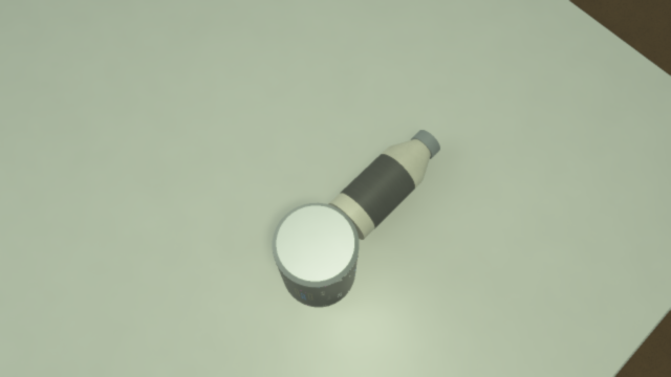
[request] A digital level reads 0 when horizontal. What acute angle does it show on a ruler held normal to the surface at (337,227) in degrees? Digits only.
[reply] 90
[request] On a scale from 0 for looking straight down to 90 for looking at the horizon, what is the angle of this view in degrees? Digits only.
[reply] 21
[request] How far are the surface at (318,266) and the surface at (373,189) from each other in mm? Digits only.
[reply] 121
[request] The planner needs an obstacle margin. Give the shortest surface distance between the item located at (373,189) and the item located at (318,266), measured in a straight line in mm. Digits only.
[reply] 14
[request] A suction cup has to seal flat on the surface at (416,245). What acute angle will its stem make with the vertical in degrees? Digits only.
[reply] 0
